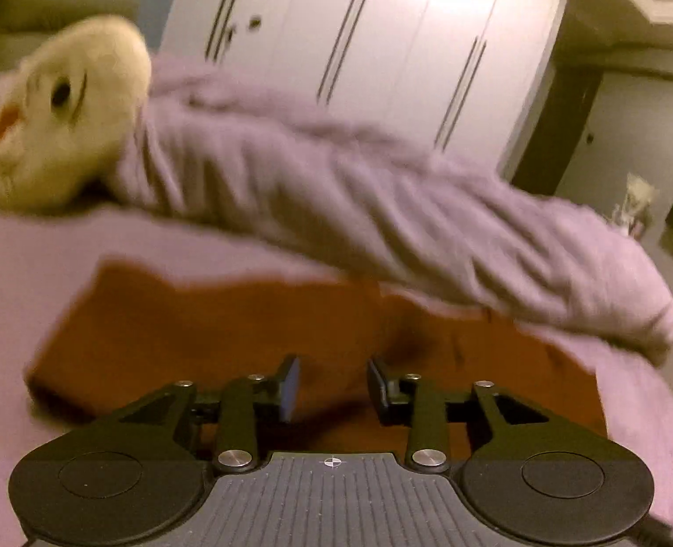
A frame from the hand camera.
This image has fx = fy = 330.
In this image, is the spot at (x=461, y=84) over 1.4 meters away from the camera? yes
Checking: how far is the spot at (x=248, y=72) from my camera right now in m? Digits only. 1.80
distance from camera to the spot at (x=391, y=30) in m? Digits only. 1.63
I want the depth gap: how far behind the spot at (x=199, y=149) is the spot at (x=440, y=101) in m? Digits only. 1.48
Depth reading at the spot at (x=544, y=133) in m? Digits only. 3.10
